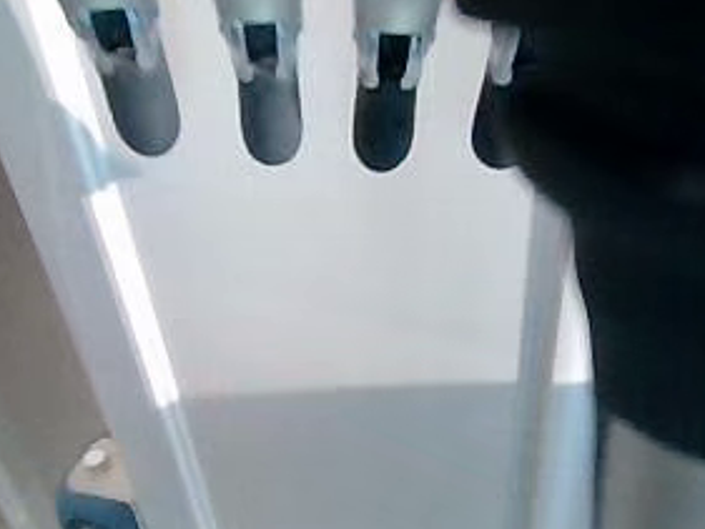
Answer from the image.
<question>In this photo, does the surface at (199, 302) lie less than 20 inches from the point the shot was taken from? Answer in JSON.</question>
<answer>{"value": true}</answer>
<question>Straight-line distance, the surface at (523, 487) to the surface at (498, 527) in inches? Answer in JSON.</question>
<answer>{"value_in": 0.8}</answer>
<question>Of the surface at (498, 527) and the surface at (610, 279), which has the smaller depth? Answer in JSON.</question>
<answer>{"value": "surface at (610, 279)"}</answer>
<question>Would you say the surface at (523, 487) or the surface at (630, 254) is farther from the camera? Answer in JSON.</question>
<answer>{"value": "surface at (523, 487)"}</answer>
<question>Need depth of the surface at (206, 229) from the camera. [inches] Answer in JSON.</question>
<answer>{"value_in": 8.4}</answer>
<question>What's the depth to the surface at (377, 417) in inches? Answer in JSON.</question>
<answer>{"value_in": 9.0}</answer>
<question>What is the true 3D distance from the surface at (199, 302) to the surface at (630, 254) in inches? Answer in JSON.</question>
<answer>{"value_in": 7.0}</answer>
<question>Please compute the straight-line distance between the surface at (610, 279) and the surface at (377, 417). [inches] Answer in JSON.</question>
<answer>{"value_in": 6.7}</answer>
